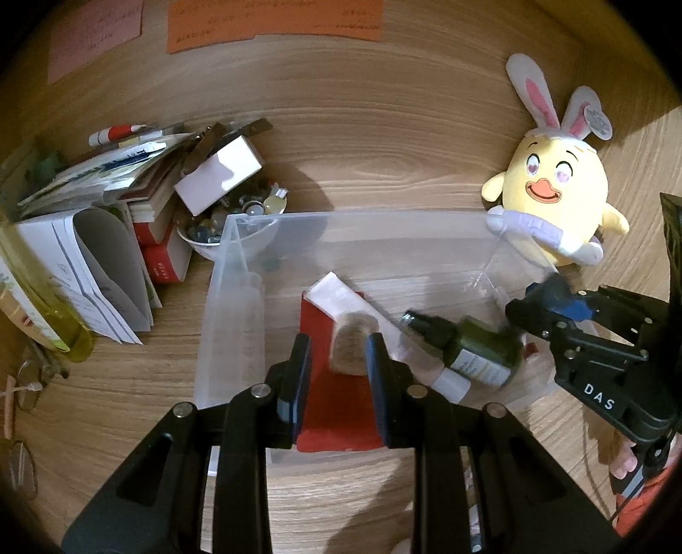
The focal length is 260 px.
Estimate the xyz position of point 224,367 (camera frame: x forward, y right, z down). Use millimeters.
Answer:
(116, -58, 46)

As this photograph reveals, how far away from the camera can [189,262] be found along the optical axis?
9.70 inches

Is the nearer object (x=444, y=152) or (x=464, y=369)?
(x=464, y=369)

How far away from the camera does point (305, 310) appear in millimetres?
204

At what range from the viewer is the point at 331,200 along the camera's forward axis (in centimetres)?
30.9

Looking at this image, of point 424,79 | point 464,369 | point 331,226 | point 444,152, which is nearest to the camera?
point 464,369

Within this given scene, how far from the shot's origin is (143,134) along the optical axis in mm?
159

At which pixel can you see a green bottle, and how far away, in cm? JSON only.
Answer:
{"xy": [477, 354], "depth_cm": 15.5}

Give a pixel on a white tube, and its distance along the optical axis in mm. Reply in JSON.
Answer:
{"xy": [342, 293], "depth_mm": 210}

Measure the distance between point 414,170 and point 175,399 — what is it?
0.345 m

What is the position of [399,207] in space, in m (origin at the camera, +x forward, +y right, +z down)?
(0.335, 0.078, -0.091)

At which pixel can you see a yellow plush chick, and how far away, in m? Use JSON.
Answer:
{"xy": [555, 191], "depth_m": 0.210}

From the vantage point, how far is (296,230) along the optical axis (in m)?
0.190

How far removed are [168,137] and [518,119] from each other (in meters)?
0.409

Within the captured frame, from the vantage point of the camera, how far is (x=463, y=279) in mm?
257

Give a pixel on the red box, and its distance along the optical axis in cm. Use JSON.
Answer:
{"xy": [336, 421], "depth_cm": 12.7}

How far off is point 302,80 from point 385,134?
0.111m

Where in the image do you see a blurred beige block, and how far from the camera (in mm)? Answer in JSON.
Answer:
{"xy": [354, 341], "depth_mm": 162}

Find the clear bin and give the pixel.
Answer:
(362, 217)

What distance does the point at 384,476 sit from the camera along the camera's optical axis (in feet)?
0.427

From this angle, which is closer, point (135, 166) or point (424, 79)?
point (135, 166)

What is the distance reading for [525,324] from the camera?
0.469ft

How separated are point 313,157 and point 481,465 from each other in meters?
0.290
